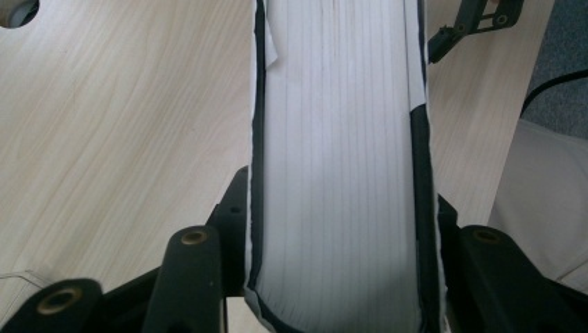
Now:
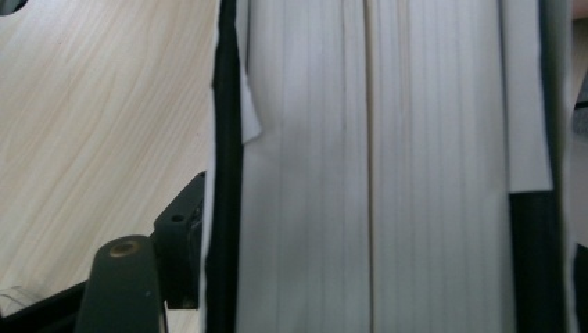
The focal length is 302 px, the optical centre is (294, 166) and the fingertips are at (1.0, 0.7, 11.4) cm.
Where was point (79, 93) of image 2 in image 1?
[84, 96]
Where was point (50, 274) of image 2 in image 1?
[59, 259]
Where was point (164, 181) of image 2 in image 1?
[163, 171]
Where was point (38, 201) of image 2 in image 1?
[47, 194]
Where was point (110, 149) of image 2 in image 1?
[113, 144]
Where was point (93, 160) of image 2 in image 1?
[98, 155]
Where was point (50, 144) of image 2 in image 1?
[58, 142]
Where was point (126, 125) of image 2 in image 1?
[128, 123]
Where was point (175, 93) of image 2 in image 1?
[172, 93]
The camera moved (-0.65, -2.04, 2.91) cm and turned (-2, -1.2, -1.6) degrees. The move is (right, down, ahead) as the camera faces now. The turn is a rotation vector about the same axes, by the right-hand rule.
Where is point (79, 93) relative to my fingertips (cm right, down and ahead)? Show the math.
In image 1: (84, 96)
Lens distortion: small
With the camera's turn undone = (84, 96) rotated by (2, 1.2, 1.6) degrees = (94, 80)
Disparity in x = 94 - 79 = 15 px
Pixels from centre = 94 - 294 = -200 px
Depth = (focal length * move right - pixels from centre * move ahead) / disparity = (302 * (-0.65) - (-200) * 2.91) / 15 = (-196.3 - (-582)) / 15 = 385.7 / 15 = 25.7 cm
Right of the camera: about -18.5 cm
Down from the camera: about -6.3 cm
Offset = (right, down, depth) - fingertips = (-18.5, -6.3, 25.7) - (1.0, 0.7, 11.4) = (-19.5, -7.0, 14.3) cm
Between the fingers? no
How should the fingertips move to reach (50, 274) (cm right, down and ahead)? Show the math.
In image 1: (59, 259)
Lens distortion: small
With the camera's turn undone = (59, 259) rotated by (2, 1.2, 1.6) degrees = (69, 240)
Disparity in y = 240 - 274 = -34 px
Pixels from centre = 240 - 166 = 74 px
Depth = (focal length * move down - pixels from centre * move ahead) / disparity = (302 * (-2.04) - 74 * 2.91) / (-34) = (-616.08 - 215.34) / (-34) = -831.42 / (-34) = 24.5 cm
Right of the camera: about -20.0 cm
Down from the camera: about 8.8 cm
Offset = (right, down, depth) - fingertips = (-20.0, 8.8, 24.5) - (1.0, 0.7, 11.4) = (-21.0, 8.1, 13.1) cm
Between the fingers? no
